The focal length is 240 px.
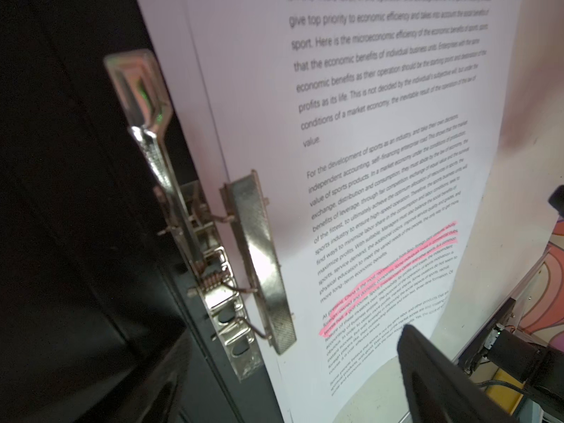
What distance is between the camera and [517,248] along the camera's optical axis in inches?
14.60

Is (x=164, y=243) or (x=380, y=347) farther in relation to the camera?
(x=380, y=347)

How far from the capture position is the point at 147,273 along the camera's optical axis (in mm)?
86

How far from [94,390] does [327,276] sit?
110 mm

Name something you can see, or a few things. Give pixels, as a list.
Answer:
- metal clip [256, 263]

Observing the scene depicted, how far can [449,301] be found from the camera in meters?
0.269

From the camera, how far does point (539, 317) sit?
623 millimetres

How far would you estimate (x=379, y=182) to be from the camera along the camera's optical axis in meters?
0.134

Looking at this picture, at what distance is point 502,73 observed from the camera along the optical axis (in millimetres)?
167

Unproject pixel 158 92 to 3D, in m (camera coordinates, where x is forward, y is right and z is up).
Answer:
(0.069, -0.035, 0.032)

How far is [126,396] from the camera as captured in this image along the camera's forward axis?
0.211 feet

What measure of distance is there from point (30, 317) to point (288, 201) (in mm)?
92

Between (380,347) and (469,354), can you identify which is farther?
(469,354)

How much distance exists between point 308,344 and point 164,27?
16.1cm

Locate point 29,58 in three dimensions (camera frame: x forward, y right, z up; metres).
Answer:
(0.057, -0.059, 0.034)

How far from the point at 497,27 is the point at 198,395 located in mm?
267

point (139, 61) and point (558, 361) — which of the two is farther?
point (558, 361)

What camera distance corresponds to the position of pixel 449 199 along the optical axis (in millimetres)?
186
